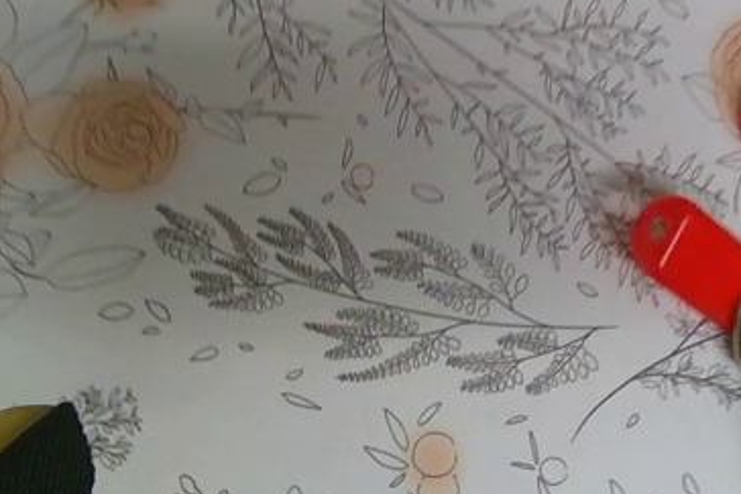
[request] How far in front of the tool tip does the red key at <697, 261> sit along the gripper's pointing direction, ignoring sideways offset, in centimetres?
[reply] Around 9.8 cm forward.
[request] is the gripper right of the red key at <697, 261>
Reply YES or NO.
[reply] NO
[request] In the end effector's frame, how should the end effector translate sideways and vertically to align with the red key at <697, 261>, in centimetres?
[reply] You'd move 5.8 cm right and 4.1 cm down.
